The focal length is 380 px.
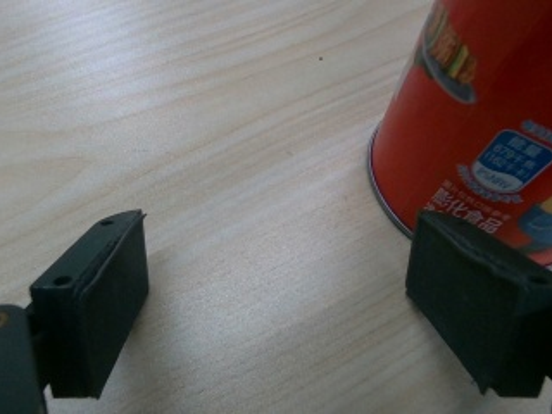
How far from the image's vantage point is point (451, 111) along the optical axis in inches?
3.38

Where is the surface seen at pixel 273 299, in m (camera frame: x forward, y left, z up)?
(0.106, 0.001, -0.026)

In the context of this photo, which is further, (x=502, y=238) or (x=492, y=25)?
(x=502, y=238)

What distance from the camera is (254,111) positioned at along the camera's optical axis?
140 millimetres

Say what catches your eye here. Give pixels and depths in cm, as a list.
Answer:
- red chip can (504, 121): 7.7 cm

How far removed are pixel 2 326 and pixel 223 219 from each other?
0.228 ft

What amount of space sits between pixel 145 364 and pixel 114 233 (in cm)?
4.0

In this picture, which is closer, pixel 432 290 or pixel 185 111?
pixel 432 290

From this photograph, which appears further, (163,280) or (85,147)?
(85,147)

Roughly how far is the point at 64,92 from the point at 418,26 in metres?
0.153

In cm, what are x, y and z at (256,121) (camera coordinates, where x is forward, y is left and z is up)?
(13.8, 0.8, 3.1)

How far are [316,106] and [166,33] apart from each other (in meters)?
0.075

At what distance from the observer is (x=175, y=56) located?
152 millimetres

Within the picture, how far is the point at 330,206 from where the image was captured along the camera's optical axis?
12.2cm

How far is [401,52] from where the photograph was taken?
162 mm

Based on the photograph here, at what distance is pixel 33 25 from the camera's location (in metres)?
0.157

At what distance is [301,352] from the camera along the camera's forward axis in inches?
3.92

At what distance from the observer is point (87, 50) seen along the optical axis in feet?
0.495
